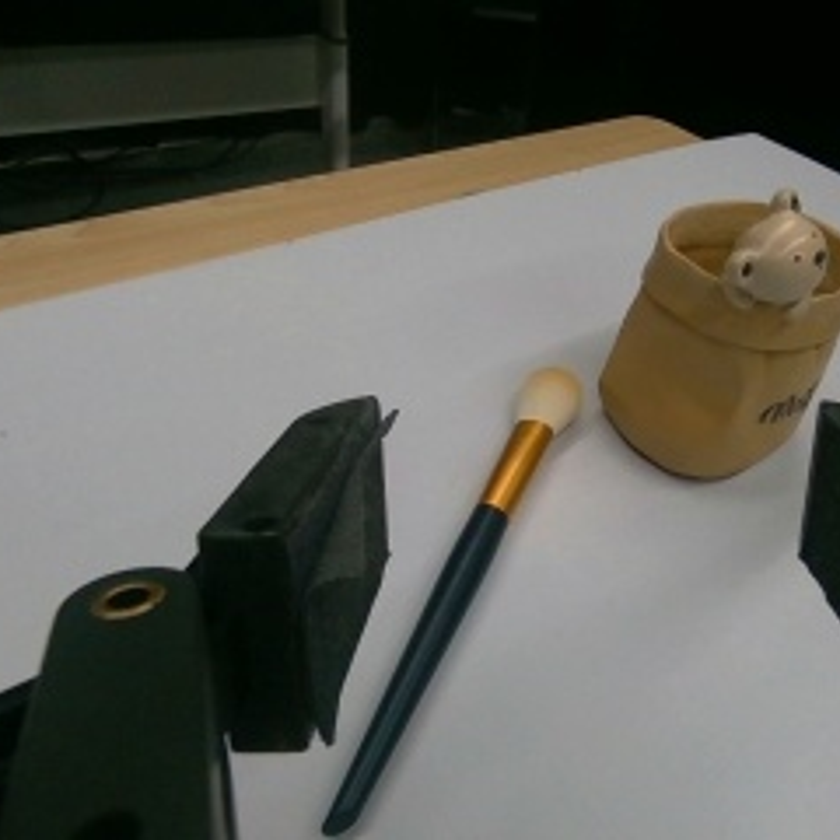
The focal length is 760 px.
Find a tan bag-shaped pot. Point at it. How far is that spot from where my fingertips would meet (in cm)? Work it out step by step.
Where the fingertips would meet: pixel (587, 471), depth ≈ 11.4 cm
Tan bag-shaped pot: pixel (715, 369), depth ≈ 25.4 cm
Forward = object depth - fingertip depth = 25.4 - 11.4 = 14.0 cm
Right of the fingertips ≈ 5.5 cm
Down from the fingertips ≈ -2.5 cm
Distance = sqrt(forward^2 + right^2 + down^2) = sqrt(14.0^2 + 5.5^2 + (-2.5)^2) = 15.2 cm
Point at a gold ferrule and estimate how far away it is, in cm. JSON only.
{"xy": [530, 442], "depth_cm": 26.9}
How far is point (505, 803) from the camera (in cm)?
18.8
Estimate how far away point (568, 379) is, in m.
0.294
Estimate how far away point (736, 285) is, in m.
0.225
